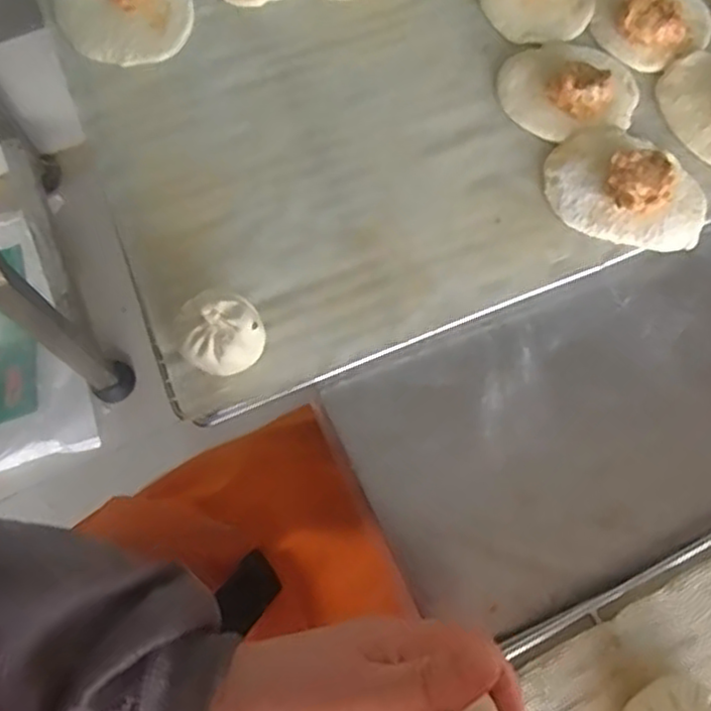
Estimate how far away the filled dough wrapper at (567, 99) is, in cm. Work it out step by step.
Endpoints: (495, 93), (639, 93)
Real span ≈ 10.4 cm
Span in pixels = 639 - 495 = 144 px
Focal length ≈ 720 px
Depth = focal length × real span / span in pixels = 720 × 10.4 / 144 = 52.0 cm
